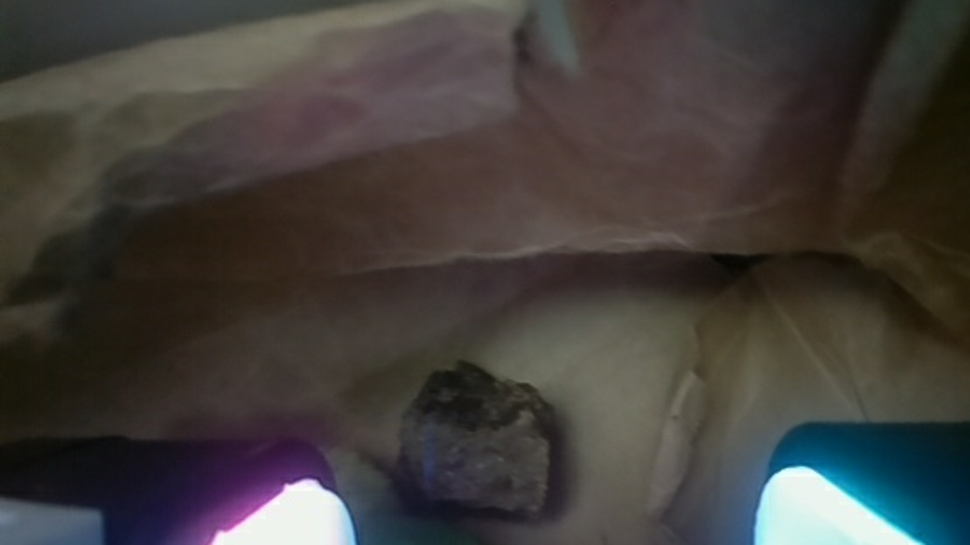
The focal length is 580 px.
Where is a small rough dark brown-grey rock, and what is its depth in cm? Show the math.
Position in the image: (481, 437)
Edge pixels: (400, 427), (551, 449)
Size in pixels = √((551 − 400)² + (449 − 427)²) = 153 px
Real size ≈ 2.7 cm
Depth = focal length × real size ÷ size in pixels = 580 × 2.7 ÷ 153 = 10.2 cm
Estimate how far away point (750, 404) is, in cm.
12.0
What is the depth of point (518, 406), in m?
0.103
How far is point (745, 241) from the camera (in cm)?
8.2
